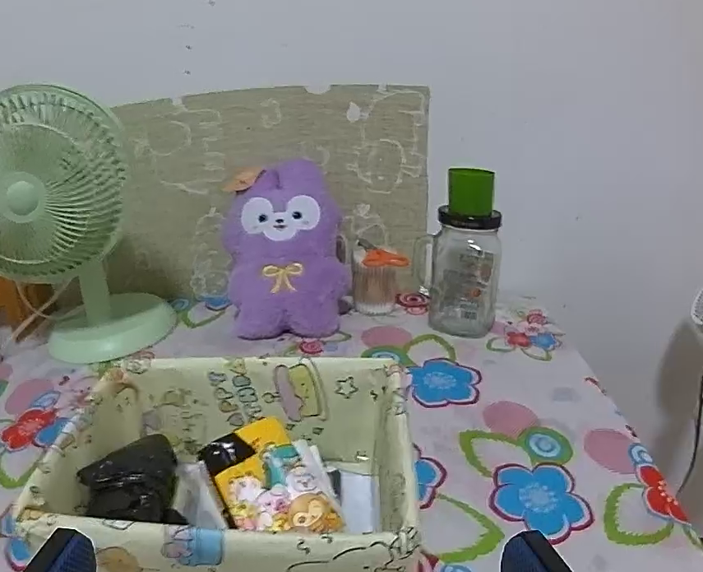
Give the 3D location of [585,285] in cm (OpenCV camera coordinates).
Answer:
(35.1, -1.5, 70.9)

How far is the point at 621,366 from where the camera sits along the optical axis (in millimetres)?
757

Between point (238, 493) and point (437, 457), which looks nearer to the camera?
point (238, 493)

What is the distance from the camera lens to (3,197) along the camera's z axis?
405 mm

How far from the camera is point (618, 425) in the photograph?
1.360 feet

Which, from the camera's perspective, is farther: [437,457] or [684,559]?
[437,457]

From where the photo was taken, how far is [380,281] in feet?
2.018

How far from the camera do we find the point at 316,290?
22.12 inches

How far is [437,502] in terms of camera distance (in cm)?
32.8

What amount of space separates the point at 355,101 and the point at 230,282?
0.279 meters

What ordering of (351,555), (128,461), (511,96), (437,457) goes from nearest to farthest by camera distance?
1. (351,555)
2. (128,461)
3. (437,457)
4. (511,96)

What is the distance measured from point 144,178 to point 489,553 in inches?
23.83

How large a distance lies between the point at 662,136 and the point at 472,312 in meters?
0.429

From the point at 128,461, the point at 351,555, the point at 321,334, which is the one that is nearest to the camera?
the point at 351,555

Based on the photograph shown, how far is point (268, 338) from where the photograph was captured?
57.0 cm

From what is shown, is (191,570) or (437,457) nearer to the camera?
(191,570)

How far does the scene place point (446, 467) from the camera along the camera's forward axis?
0.364 m

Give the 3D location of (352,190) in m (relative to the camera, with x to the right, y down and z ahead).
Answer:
(0.003, -0.126, 0.660)

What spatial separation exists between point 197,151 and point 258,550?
0.560m

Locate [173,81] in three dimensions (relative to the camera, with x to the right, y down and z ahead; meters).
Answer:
(-0.221, -0.277, 0.599)

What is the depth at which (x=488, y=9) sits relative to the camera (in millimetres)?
578

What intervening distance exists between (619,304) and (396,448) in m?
0.622

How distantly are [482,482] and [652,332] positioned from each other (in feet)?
1.860
